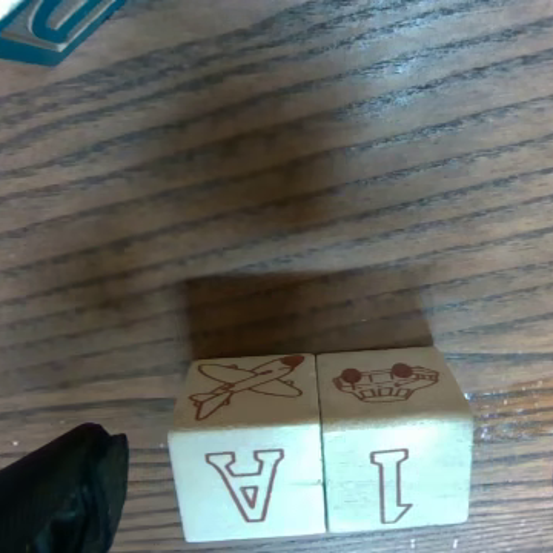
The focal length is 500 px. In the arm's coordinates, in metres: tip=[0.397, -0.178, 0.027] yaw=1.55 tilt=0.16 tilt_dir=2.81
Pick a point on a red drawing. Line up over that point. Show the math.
Red drawing: at (257, 378)
Where the gripper would land: (317, 443)
Offset right in the picture ≈ -0.013 m
Offset up in the picture ≈ 0.005 m
Picture right, in the arm's axes = (cos(yaw), sin(yaw)) = (cos(1.55), sin(1.55)) = (0.021, 1.000)
Picture up, in the arm's axes = (-sin(yaw), cos(yaw)) = (-1.000, 0.021)
Move = offset right × picture right + offset up × picture up = -0.013 × (0.021, 1.000) + 0.005 × (-1.000, 0.021) = (-0.005, -0.013) m
Goal = tip + move = (0.397, -0.178) + (-0.005, -0.013) = (0.392, -0.191) m
Length of the move = √((-0.005)² + (-0.013)²) = 0.014 m
Lined up already (within 0.02 m)? 0.014 < 0.02, so yes
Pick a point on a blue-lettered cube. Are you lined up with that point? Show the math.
Blue-lettered cube: at (29, 31)
Where the gripper would land: (317, 443)
Offset right in the picture ≈ -0.048 m
Offset up in the picture ≈ 0.075 m
Picture right, in the arm's axes = (cos(yaw), sin(yaw)) = (cos(1.55), sin(1.55)) = (0.021, 1.000)
Picture up, in the arm's axes = (-sin(yaw), cos(yaw)) = (-1.000, 0.021)
Move = offset right × picture right + offset up × picture up = -0.048 × (0.021, 1.000) + 0.075 × (-1.000, 0.021) = (-0.076, -0.046) m
Goal = tip + move = (0.397, -0.178) + (-0.076, -0.046) = (0.321, -0.224) m
Length of the move = √((-0.076)² + (-0.046)²) = 0.089 m
Lined up (within 0.02 m)? 0.089 ≥ 0.02, so no
